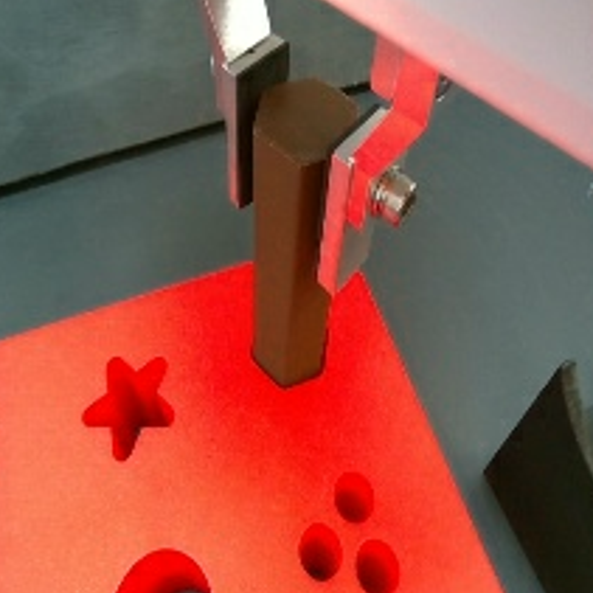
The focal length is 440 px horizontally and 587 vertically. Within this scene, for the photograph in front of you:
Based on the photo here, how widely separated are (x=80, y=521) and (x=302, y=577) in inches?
3.23

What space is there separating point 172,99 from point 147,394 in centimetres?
19.5

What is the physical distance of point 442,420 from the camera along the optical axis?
236 mm

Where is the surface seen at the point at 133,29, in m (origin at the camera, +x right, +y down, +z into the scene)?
(-0.117, -0.143, 0.309)

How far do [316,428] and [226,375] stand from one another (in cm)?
4.1

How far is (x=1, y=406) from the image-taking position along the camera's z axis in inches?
6.83

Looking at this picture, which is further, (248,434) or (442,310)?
(442,310)

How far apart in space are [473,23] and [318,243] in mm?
76

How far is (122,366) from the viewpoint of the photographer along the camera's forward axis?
0.189 m

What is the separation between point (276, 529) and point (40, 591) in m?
0.083

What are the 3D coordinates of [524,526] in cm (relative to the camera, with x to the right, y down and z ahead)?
(10.1, 7.7, 19.9)

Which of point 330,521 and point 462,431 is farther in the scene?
point 462,431

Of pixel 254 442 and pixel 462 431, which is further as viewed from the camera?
pixel 462 431

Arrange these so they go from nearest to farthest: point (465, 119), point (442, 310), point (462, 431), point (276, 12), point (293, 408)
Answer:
point (293, 408) → point (462, 431) → point (442, 310) → point (276, 12) → point (465, 119)

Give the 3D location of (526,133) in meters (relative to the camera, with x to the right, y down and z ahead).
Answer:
(0.179, -0.095, 0.355)

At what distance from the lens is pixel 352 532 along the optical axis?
0.159 m

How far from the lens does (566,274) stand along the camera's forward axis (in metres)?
0.288

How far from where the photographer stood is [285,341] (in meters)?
0.167

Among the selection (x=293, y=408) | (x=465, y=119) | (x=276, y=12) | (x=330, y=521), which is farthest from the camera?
(x=465, y=119)

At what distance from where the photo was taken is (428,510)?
0.537 feet

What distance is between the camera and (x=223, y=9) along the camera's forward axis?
12.1 cm

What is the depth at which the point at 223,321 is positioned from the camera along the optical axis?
0.199m

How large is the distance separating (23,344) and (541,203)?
327 mm
